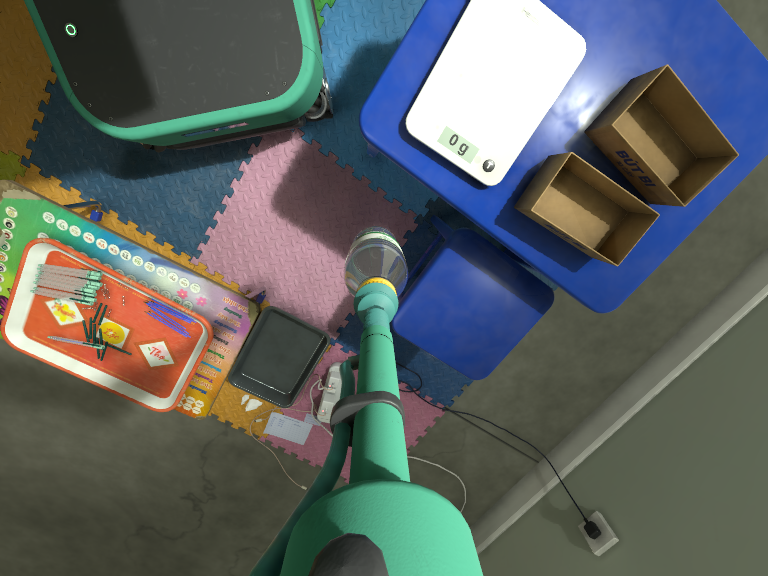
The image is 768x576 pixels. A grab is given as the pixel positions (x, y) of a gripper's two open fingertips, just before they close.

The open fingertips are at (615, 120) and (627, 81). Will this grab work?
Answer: No

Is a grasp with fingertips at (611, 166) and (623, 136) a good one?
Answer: No

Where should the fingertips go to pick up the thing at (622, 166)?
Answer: [[632, 196], [659, 169]]

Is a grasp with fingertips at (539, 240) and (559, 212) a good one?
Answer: Yes

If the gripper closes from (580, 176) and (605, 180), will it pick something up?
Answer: No

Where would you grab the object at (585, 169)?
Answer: [[593, 195], [609, 173]]

